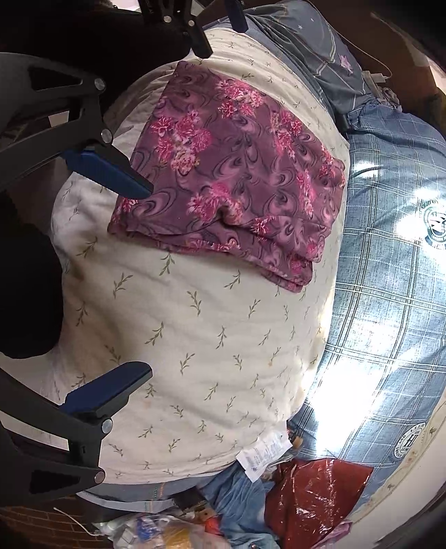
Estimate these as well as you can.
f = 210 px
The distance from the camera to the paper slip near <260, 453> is 327 millimetres.
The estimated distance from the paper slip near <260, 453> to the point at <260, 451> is 9 millimetres.
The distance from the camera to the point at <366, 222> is 403 millimetres.
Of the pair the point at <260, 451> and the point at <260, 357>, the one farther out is the point at <260, 451>.
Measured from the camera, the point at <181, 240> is 176 millimetres away.
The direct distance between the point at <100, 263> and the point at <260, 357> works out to 229 millimetres.
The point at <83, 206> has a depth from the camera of 147 millimetres.
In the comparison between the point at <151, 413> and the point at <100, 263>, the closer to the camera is the point at <100, 263>.
